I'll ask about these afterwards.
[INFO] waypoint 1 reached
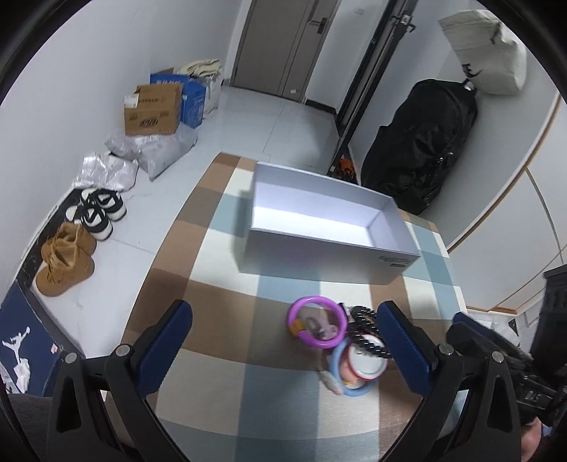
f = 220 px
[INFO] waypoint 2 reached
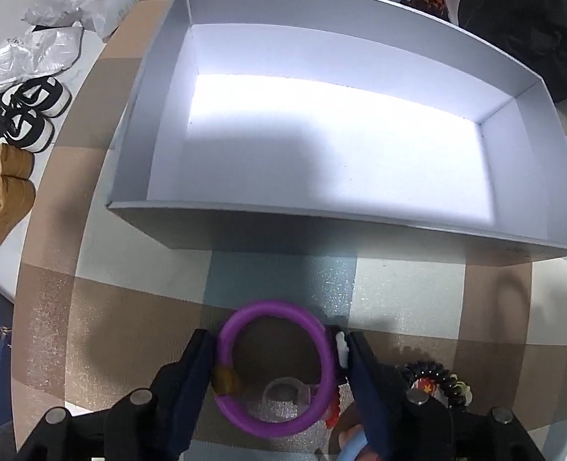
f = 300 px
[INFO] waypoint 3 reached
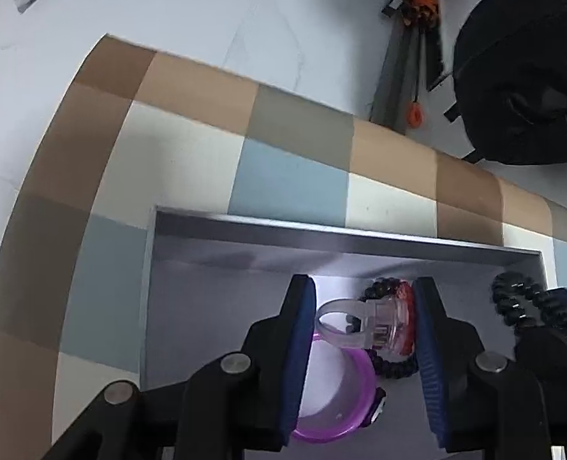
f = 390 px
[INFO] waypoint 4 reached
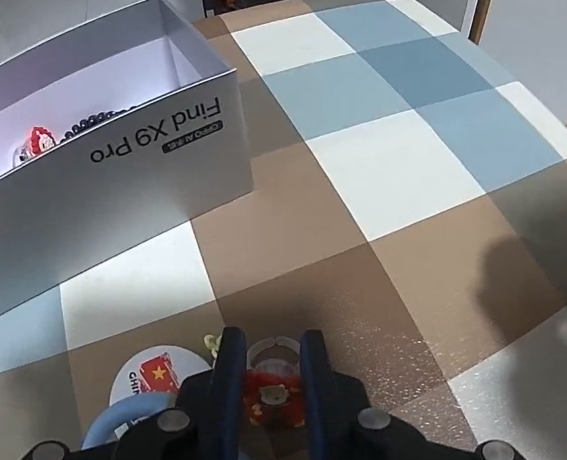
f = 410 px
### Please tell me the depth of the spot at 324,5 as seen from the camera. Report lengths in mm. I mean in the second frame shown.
From the lens, the spot at 324,5 is about 99 millimetres away.

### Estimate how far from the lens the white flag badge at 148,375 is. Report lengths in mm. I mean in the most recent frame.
Seen from the camera, the white flag badge at 148,375 lies at a depth of 127 millimetres.

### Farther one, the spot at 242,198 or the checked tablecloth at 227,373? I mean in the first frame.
Between the spot at 242,198 and the checked tablecloth at 227,373, the one lying at greater depth is the spot at 242,198.

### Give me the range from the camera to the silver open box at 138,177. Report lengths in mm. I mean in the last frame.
The silver open box at 138,177 has a depth from the camera of 138 millimetres.

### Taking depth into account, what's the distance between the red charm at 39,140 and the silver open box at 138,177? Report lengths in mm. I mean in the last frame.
The silver open box at 138,177 lies at a distance from the red charm at 39,140 of about 94 millimetres.

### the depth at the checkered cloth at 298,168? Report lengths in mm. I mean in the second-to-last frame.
The checkered cloth at 298,168 sits 210 millimetres from the camera.

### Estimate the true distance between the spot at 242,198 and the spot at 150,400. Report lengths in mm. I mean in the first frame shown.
The estimated distance from the spot at 150,400 to the spot at 242,198 is 239 millimetres.

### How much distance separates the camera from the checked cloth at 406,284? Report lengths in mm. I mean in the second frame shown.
The checked cloth at 406,284 lies at roughly 133 millimetres from the camera.

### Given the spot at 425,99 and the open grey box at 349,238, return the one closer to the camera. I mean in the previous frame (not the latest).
Measured from the camera, the closer of the spot at 425,99 and the open grey box at 349,238 is the open grey box at 349,238.

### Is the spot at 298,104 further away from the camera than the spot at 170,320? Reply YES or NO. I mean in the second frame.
YES.

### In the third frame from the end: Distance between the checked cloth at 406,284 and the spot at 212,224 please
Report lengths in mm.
The vector from the checked cloth at 406,284 to the spot at 212,224 has a length of 98 millimetres.

